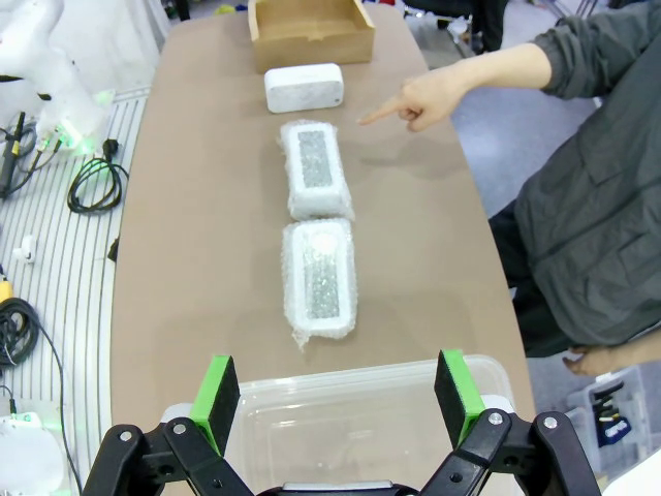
1. depth of pixel [551, 398] relative to pixel [290, 244], how much more
0.84 meters.
2. depth of pixel [476, 143] relative to pixel [252, 296], how much more
1.34 meters.
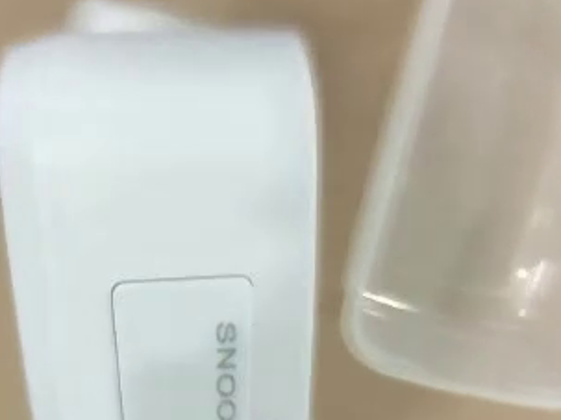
3. depth of pixel [504, 324] relative to pixel [17, 148], how much more
0.45 meters.
4. depth of pixel [461, 174] relative to pixel [236, 56], how much more
0.42 meters.
